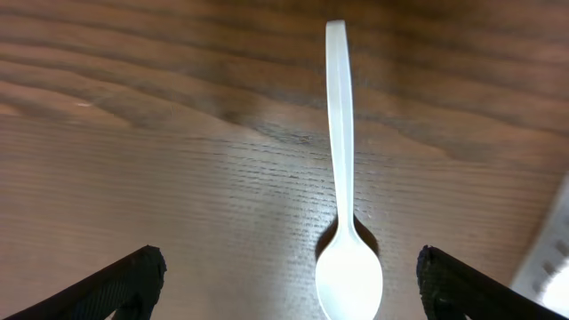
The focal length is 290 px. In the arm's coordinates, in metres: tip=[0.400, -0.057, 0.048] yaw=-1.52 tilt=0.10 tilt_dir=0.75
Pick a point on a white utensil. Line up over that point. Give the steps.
White utensil: at (348, 267)
Where the gripper would land: (292, 181)
Gap right in the picture ≈ 0.033 m
Gap up in the picture ≈ -0.046 m
Picture right, in the arm's axes = (cos(yaw), sin(yaw)) = (cos(-1.52), sin(-1.52)) = (0.051, -0.999)
Picture up, in the arm's axes = (-sin(yaw), cos(yaw)) = (0.999, 0.051)
Move = gap right × picture right + gap up × picture up = 0.033 × (0.051, -0.999) + (-0.046) × (0.999, 0.051) = (-0.044, -0.035) m
Goal = tip + move = (0.400, -0.057) + (-0.044, -0.035) = (0.356, -0.092) m
Length of the move = √((-0.044)² + (-0.035)²) = 0.056 m
Lined up before moving (within 0.02 m)? 0.056 ≥ 0.02, so no
